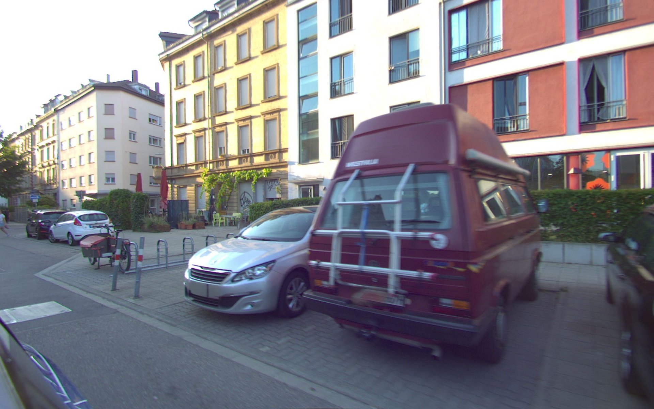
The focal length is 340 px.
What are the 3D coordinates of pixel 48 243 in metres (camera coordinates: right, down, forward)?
(-12.97, 1.85, 16.11)

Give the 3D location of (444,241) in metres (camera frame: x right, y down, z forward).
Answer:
(0.95, 0.28, 2.64)

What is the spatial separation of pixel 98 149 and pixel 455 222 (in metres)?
49.7

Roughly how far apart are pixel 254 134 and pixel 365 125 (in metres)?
21.7

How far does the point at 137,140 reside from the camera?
1786 inches

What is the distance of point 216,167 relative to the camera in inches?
1076

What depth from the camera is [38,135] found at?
5858cm

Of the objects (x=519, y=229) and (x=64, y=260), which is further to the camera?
(x=64, y=260)

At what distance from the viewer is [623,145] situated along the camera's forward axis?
12.2 m

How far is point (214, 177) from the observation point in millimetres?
27205

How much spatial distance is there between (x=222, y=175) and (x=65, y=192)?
38095 mm

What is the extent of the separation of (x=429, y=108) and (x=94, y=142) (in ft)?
165

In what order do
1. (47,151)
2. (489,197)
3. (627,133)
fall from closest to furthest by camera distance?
(489,197) → (627,133) → (47,151)

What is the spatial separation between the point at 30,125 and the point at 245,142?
61.6 metres

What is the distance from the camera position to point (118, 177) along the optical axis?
4298cm

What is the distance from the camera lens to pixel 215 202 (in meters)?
25.8

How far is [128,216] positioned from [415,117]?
75.8 feet

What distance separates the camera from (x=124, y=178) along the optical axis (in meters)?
43.2

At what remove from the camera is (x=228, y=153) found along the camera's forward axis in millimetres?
26366

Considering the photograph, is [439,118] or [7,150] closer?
[439,118]

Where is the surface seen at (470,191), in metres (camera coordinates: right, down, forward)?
(1.21, -0.10, 2.79)

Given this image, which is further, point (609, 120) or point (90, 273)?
point (609, 120)

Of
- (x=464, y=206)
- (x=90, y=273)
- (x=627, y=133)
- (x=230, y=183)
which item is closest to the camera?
(x=464, y=206)
